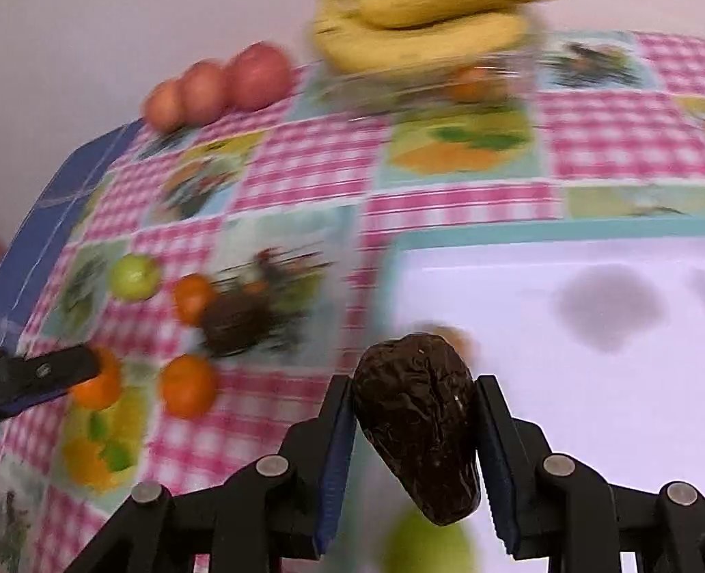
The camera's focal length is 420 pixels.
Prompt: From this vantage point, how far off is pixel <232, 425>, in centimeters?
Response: It's roughly 22.5 centimeters from the lens.

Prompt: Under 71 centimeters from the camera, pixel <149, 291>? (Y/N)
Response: Y

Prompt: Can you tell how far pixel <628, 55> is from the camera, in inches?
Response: Roughly 11.3 inches.

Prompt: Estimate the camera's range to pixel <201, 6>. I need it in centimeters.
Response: 41.6 centimeters.

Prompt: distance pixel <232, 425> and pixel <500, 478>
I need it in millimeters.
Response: They're about 185 millimeters apart.

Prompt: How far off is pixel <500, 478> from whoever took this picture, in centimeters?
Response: Roughly 7.5 centimeters from the viewpoint.

